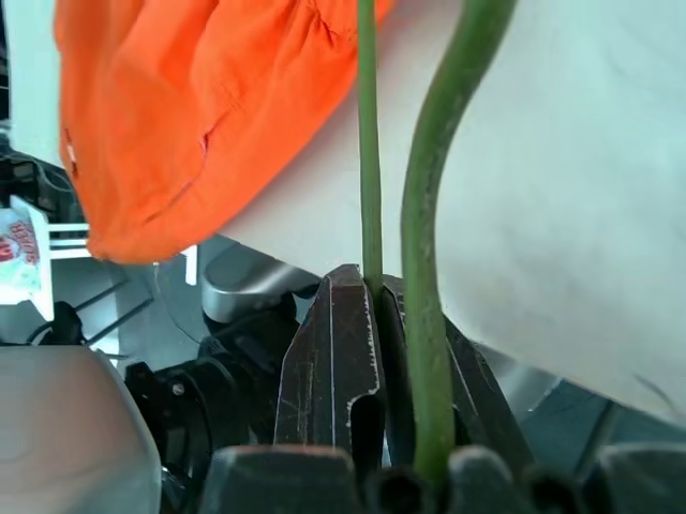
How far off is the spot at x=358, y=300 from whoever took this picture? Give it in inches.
2.9 inches
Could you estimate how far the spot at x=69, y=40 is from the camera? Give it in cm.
31.6 centimeters
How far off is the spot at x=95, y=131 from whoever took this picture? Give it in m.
0.296 meters
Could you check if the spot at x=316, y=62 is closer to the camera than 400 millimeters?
Yes
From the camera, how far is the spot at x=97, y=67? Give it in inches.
11.4 inches
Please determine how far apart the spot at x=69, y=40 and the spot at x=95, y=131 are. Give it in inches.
3.3 inches
